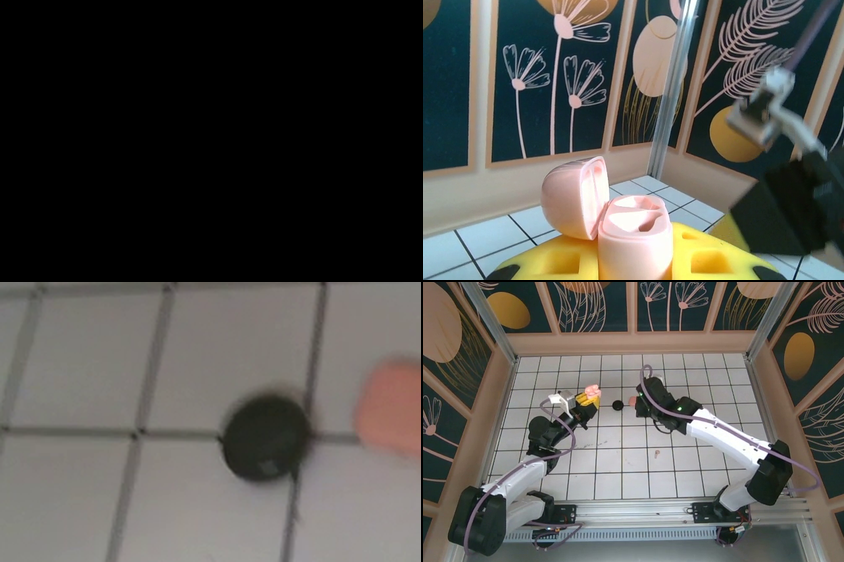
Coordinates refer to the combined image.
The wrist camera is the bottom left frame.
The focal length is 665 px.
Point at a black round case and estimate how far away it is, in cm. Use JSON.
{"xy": [267, 438], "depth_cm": 33.7}
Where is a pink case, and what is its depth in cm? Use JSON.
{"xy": [419, 412], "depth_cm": 31.7}
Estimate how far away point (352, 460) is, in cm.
34.1
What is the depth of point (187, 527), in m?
0.357
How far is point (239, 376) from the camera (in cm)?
37.7
